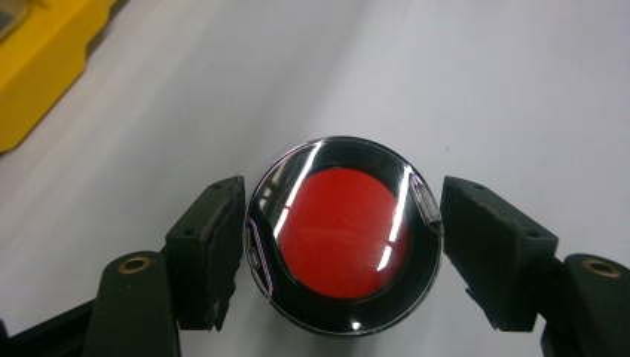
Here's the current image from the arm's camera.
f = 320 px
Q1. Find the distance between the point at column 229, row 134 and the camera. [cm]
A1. 15.7 cm from the camera.

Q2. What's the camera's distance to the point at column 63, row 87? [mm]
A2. The depth is 153 mm.

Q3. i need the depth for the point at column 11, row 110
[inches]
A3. The depth is 5.4 in.

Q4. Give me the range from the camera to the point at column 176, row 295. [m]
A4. About 0.068 m from the camera.

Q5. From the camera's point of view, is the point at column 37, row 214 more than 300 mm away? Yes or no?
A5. no

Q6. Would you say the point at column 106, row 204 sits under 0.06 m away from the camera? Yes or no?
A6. no

